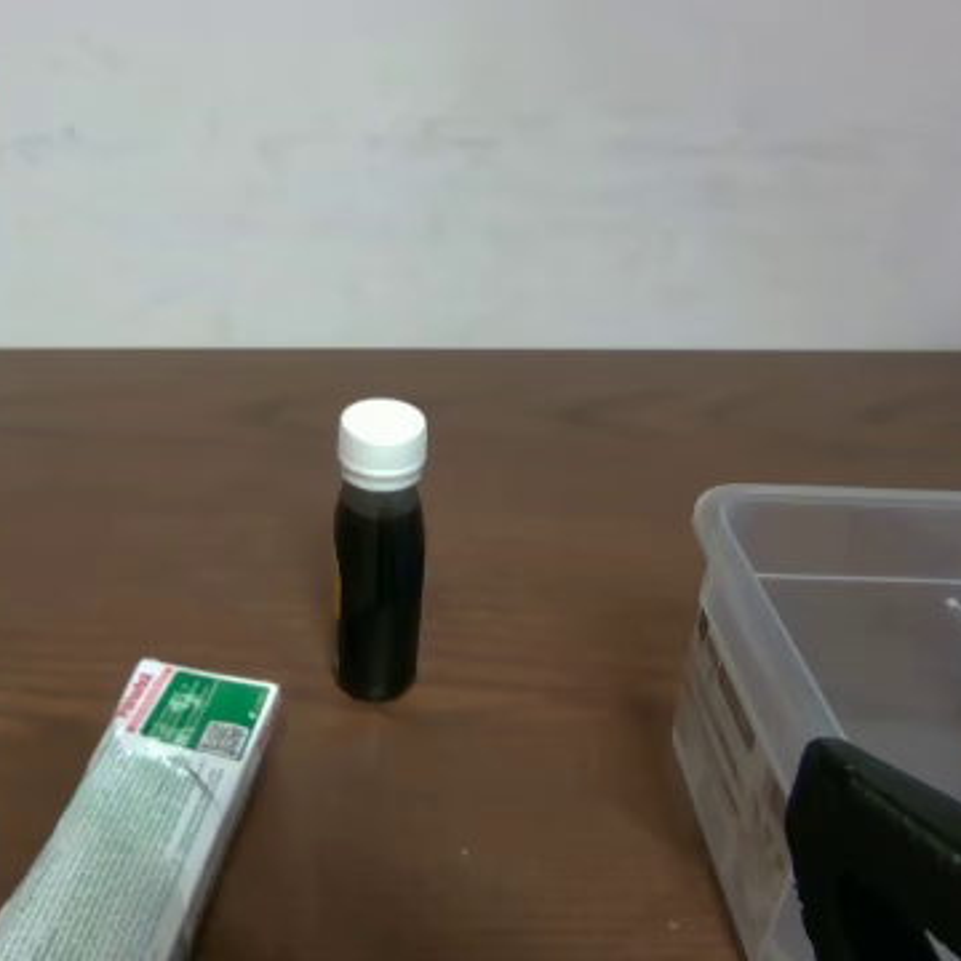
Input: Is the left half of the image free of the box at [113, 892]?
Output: no
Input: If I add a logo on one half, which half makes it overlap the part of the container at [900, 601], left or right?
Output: right
